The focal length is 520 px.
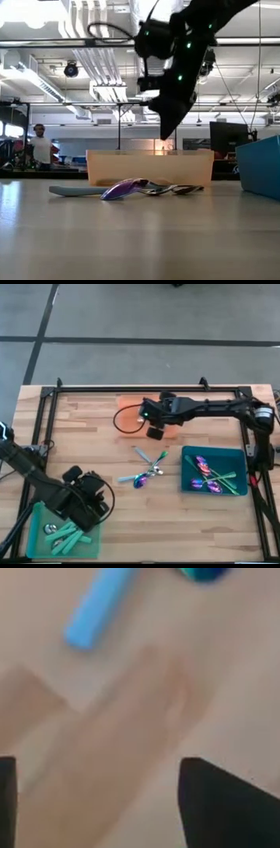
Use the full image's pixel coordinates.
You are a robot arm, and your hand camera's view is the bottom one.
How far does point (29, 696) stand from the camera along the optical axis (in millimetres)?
245

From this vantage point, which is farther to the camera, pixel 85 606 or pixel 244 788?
pixel 85 606

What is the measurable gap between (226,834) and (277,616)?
0.635 ft

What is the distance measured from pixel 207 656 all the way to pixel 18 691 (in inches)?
3.65

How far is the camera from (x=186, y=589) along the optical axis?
26.1 cm

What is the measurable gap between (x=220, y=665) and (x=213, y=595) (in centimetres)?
3.6

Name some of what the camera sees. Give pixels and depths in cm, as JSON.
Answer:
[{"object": "blue handle", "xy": [107, 578], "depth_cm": 25.4}]

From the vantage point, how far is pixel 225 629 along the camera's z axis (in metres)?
0.259

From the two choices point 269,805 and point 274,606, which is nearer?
point 269,805

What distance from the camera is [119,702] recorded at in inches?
9.77

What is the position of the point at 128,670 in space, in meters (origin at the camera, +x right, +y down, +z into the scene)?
(-0.007, -0.018, 0.251)

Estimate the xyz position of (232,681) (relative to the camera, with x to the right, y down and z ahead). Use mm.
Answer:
(43, -13, 255)

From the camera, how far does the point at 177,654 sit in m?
0.255

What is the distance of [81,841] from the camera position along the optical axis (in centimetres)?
23.5

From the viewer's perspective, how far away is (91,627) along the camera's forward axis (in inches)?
9.80

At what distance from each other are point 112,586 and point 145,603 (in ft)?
0.062

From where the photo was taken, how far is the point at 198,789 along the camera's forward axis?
0.317 ft
